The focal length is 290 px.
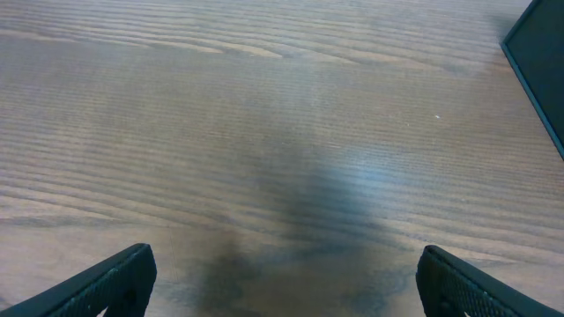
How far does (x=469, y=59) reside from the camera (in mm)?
287

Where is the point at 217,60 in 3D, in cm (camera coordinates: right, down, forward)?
(-6.6, -9.8, 28.3)

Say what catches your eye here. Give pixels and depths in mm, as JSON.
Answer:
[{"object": "box", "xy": [538, 65], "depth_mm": 254}]

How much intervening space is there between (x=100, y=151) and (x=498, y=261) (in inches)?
11.67

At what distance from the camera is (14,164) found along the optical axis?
22.0 centimetres

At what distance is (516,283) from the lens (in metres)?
0.176

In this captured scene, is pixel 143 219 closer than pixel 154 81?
Yes

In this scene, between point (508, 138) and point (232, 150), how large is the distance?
0.747ft

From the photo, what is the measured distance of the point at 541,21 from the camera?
252 millimetres

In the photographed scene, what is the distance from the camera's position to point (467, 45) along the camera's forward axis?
298 mm

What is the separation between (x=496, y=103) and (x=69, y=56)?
413mm

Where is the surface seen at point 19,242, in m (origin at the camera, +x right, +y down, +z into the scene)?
(-0.176, 0.056, 0.188)

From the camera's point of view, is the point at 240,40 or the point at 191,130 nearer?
the point at 191,130

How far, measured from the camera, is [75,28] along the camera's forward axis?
31.1 centimetres

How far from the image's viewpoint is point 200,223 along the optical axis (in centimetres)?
19.5

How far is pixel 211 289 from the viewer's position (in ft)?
0.570

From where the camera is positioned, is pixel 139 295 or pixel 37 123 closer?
pixel 139 295

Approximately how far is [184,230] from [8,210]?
12.8 centimetres
